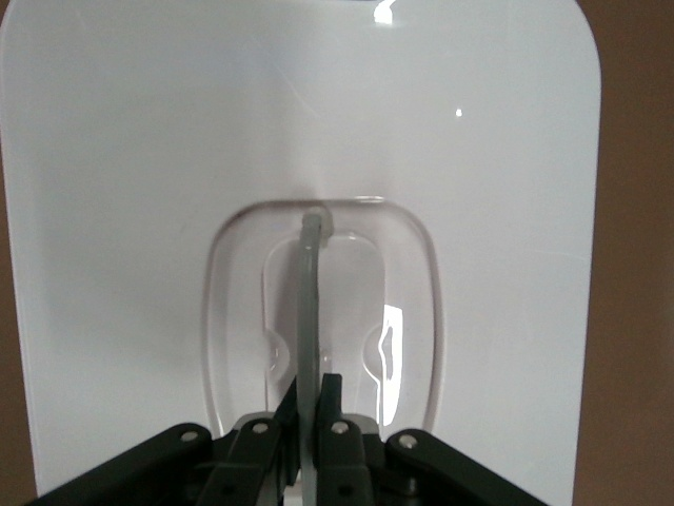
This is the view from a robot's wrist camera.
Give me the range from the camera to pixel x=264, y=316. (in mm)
239
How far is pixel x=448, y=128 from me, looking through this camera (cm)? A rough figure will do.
24
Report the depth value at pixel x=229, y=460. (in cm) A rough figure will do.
10
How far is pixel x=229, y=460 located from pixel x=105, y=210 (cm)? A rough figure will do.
19
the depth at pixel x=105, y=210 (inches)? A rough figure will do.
9
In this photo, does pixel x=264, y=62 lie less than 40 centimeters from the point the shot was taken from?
yes
